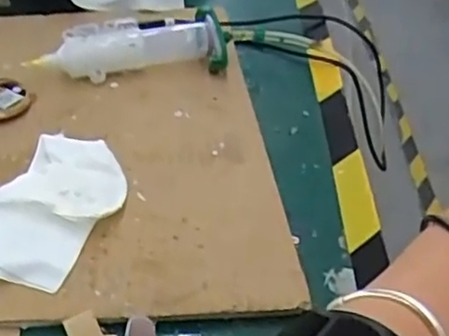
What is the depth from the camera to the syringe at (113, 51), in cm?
48.5
